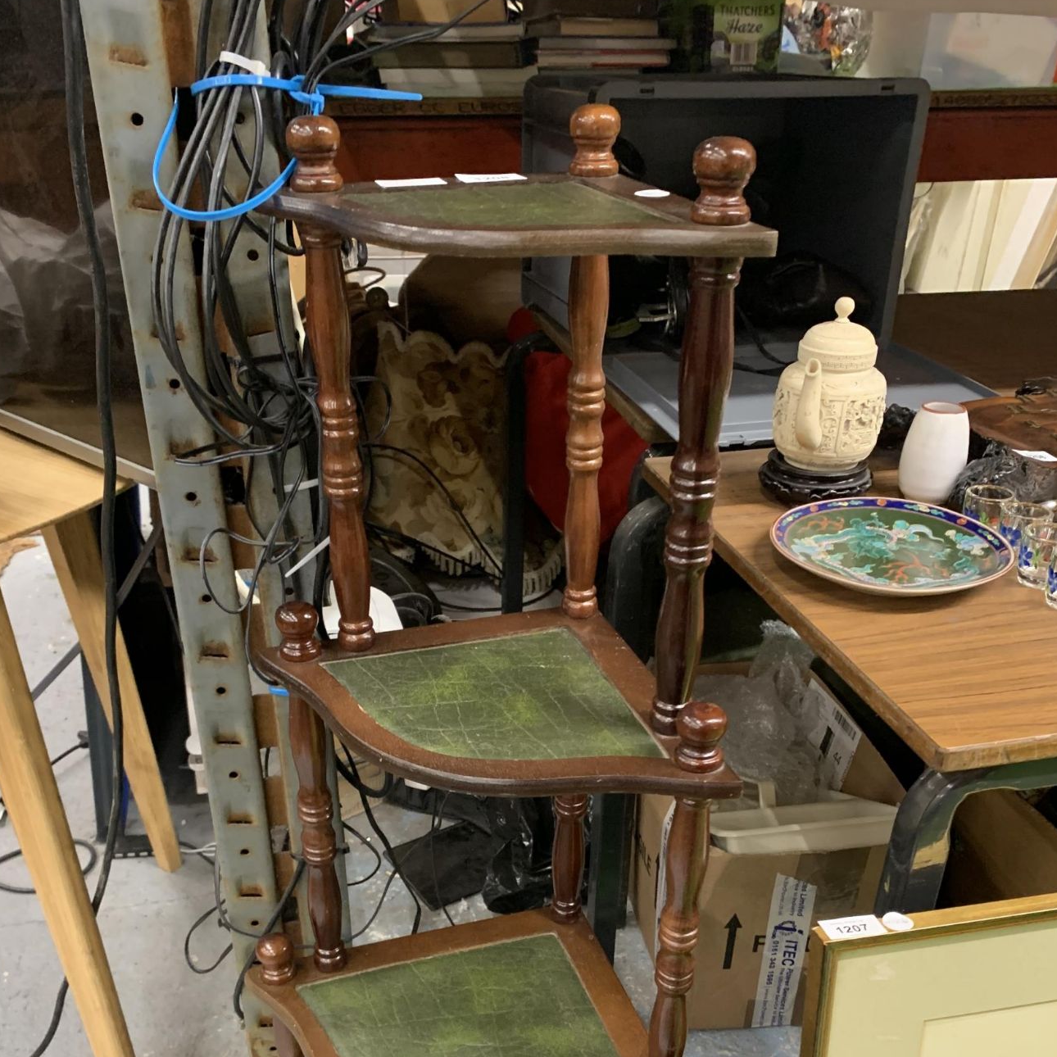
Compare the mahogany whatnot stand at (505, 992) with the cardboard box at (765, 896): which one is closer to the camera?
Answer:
mahogany whatnot stand
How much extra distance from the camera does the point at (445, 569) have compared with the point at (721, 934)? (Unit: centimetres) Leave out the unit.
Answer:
65
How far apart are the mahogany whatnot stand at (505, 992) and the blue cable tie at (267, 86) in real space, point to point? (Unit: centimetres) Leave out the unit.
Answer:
82
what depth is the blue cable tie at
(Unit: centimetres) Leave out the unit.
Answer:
124
